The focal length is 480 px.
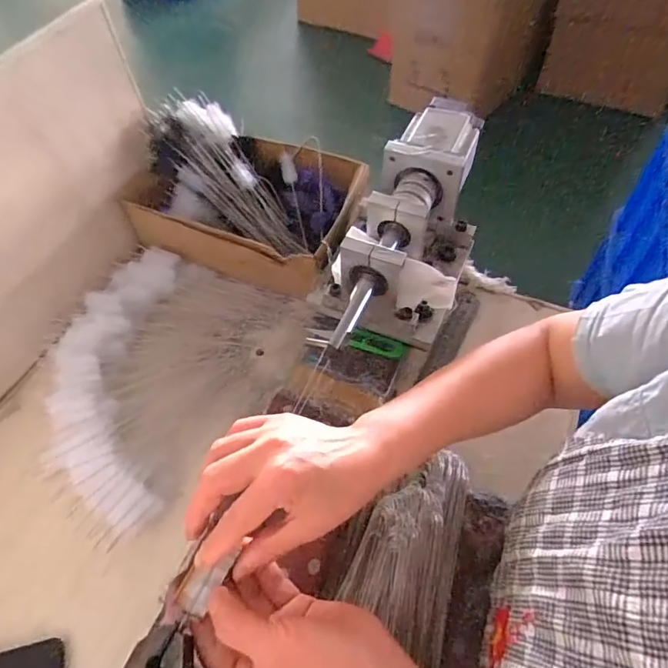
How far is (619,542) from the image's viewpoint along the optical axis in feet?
0.783

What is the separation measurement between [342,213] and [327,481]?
0.368 metres

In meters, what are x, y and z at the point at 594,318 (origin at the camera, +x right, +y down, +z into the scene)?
(0.187, -0.011, 0.343)

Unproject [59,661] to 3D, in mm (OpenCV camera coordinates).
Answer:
(-242, 289, 420)

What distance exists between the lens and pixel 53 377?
1.714 ft

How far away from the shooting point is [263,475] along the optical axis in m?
0.287

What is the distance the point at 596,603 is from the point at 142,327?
0.515 meters

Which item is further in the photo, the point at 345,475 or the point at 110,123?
the point at 110,123

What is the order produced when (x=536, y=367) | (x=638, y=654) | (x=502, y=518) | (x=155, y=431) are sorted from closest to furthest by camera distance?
(x=638, y=654), (x=536, y=367), (x=502, y=518), (x=155, y=431)

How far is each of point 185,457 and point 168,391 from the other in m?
0.078

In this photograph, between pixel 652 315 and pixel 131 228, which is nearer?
pixel 652 315

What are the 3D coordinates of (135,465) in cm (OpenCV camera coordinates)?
(-20.2, 13.4, 48.6)

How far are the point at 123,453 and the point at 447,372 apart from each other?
0.334 m

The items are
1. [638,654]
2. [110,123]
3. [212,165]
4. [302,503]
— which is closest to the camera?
[638,654]

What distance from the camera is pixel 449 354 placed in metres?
0.578

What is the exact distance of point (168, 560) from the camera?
466mm

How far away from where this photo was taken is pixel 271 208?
25.11 inches

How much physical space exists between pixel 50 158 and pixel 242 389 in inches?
13.21

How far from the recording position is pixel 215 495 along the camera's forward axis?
0.988 feet

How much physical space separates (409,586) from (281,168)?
0.526 metres

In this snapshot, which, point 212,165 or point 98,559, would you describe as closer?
point 98,559

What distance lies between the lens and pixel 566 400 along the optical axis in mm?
403

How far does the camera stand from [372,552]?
41.4 cm
